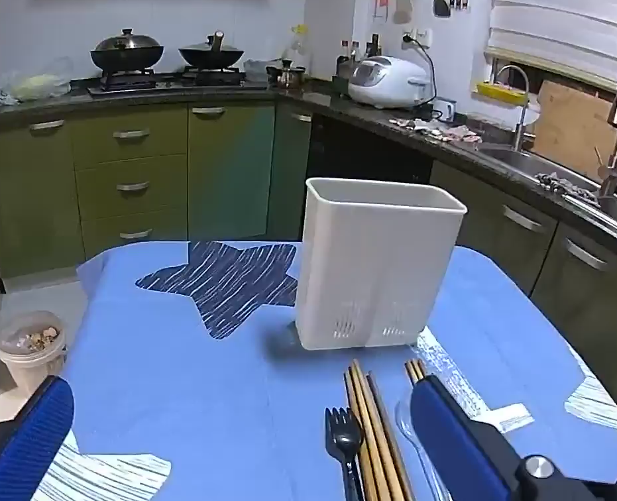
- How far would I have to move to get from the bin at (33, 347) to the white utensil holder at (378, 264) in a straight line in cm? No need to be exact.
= 116
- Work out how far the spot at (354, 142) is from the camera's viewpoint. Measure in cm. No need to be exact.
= 134
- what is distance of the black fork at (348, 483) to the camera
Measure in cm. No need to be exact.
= 27
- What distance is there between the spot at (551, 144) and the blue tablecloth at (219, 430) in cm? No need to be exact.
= 139
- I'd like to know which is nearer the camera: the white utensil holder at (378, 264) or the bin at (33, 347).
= white utensil holder
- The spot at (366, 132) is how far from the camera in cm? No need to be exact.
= 129
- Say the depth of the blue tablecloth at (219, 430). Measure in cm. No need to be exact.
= 30
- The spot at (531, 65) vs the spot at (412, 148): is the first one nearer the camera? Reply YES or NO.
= NO
